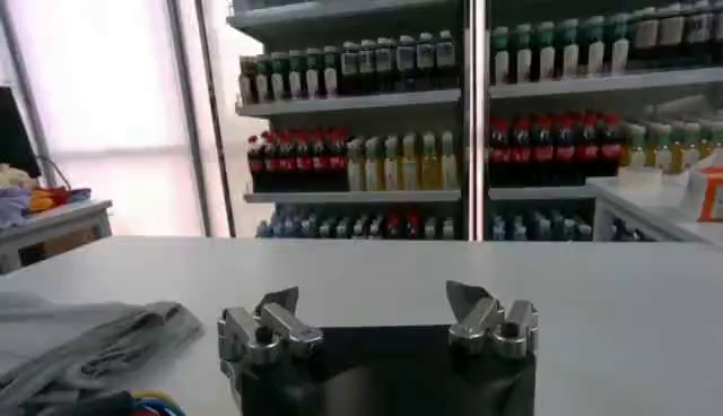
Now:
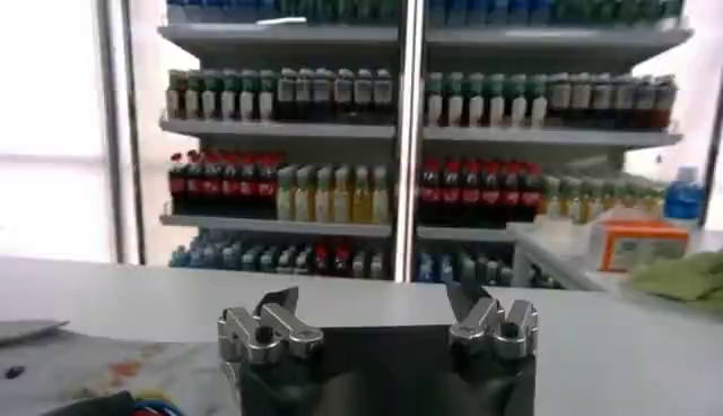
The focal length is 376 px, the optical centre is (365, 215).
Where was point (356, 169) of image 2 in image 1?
[422, 135]
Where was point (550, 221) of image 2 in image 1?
[636, 172]
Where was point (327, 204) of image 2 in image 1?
[395, 172]
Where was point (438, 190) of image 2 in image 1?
[509, 150]
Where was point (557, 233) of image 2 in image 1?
[644, 185]
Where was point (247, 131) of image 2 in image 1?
[315, 108]
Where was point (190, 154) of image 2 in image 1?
[264, 135]
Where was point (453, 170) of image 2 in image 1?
[524, 127]
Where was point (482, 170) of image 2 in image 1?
[556, 125]
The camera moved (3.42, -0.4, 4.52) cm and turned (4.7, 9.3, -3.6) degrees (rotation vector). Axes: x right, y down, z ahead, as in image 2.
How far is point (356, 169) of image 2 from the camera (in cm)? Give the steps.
Match in image 1: (422, 135)
Lens distortion: small
With the camera's turn undone = (422, 135) rotated by (-4.7, -9.3, 3.6) degrees = (364, 169)
Parallax in x = 364 - 356 = 8 px, too small to triangulate
Estimated depth ≈ 147.8 cm
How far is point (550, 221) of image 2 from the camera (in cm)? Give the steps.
Match in image 1: (636, 172)
Lens distortion: small
With the camera's turn undone = (636, 172) rotated by (-4.7, -9.3, 3.6) degrees = (552, 219)
Parallax in x = 552 - 550 = 2 px, too small to triangulate
Estimated depth ≈ 106.3 cm
